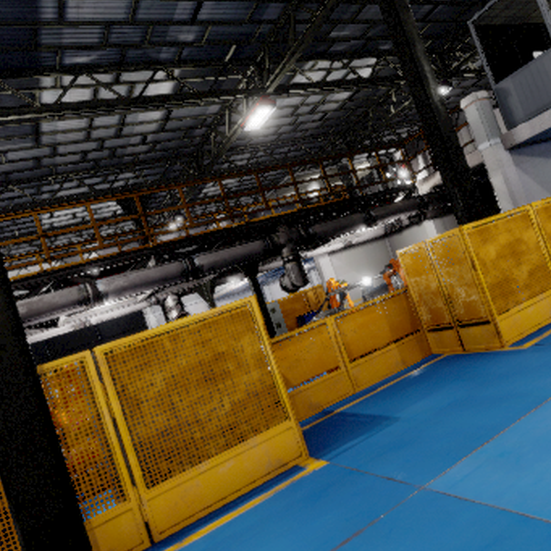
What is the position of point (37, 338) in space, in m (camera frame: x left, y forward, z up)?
(6.07, 15.17, -1.59)

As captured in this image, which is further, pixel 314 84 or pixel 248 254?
pixel 314 84

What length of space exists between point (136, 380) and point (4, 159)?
13.9 m

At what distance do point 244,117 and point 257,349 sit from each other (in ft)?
38.5

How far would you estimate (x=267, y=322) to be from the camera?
12.9m

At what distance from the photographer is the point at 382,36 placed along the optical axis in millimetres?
16118

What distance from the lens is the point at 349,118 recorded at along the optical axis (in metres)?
23.7

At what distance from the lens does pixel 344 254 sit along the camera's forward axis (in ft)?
74.1

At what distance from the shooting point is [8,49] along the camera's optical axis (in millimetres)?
12074

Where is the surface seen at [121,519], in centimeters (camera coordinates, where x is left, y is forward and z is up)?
(157, 616, -261)

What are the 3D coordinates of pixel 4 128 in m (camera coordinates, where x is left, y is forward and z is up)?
(7.36, 15.79, 4.18)

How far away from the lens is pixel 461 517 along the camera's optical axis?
3930 mm

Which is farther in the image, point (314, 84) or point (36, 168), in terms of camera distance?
point (36, 168)

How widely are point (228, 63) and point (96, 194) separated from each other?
8.30m

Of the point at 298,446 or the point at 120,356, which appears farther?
the point at 298,446

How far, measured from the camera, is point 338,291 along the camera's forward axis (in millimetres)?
16052

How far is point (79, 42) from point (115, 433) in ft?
32.3

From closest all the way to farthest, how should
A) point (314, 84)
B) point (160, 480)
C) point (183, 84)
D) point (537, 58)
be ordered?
point (160, 480) < point (537, 58) < point (183, 84) < point (314, 84)

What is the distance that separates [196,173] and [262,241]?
10.5 meters

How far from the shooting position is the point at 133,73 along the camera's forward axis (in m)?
14.5

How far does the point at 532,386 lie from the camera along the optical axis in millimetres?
6083

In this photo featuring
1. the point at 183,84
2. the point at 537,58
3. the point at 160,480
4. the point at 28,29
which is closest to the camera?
the point at 160,480

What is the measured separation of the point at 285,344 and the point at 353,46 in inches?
449
